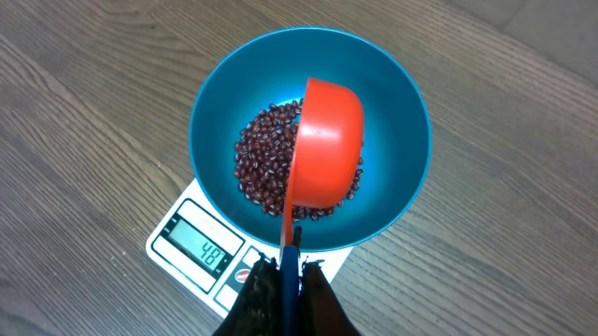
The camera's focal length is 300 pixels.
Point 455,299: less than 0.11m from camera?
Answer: No.
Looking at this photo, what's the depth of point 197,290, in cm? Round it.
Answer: Around 26cm.
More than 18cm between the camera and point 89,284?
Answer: Yes.
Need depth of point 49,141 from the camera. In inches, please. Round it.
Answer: Approximately 12in.
